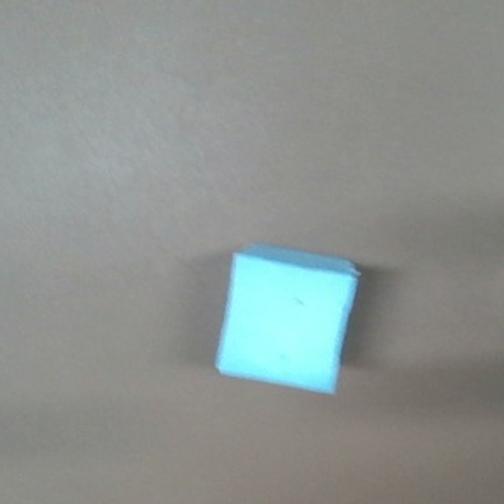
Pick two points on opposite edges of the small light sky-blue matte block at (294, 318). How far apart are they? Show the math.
True size ≈ 5.9 cm
Edge pixels: (226, 306), (344, 328)
Size in pixels = √((344 − 226)² + (328 − 306)²) = 120 px
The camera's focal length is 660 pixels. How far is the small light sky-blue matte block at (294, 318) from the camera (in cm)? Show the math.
Distance = focal length × true size / size in pixels = 660 × 5.9 / 120 = 32.5 cm
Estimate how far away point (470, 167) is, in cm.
36.0
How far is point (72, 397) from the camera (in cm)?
40.5
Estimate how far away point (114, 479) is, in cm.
41.5
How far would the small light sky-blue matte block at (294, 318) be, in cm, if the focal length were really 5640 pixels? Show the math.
Distance = focal length × true size / size in pixels = 5640 × 5.9 / 120 = 277.3 cm
